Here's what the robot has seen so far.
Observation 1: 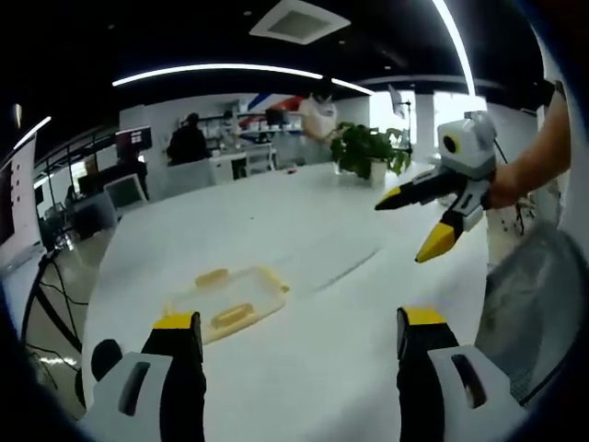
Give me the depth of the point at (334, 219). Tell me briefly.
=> Maybe 52.7 cm.
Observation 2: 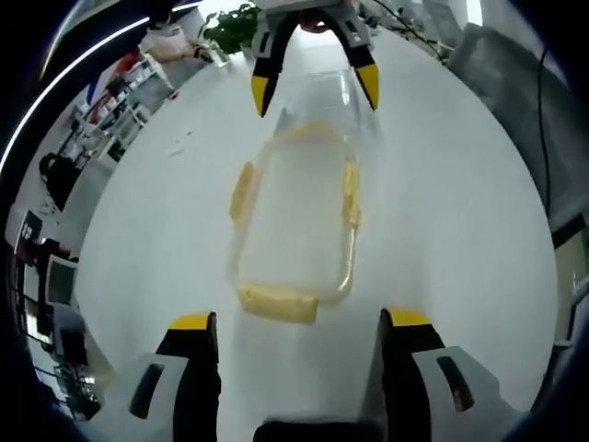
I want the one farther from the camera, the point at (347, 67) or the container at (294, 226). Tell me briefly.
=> The point at (347, 67) is further away.
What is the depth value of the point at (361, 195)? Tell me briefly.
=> About 16.6 cm from the camera.
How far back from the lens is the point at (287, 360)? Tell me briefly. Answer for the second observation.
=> The camera is 12.0 cm from the point at (287, 360).
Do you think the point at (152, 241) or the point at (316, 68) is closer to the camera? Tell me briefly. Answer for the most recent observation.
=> It's the point at (152, 241).
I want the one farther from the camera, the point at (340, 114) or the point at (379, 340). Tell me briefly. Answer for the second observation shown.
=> The point at (340, 114), I'd say.
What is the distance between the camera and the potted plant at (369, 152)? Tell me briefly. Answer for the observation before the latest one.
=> It's roughly 73.4 cm from the lens.
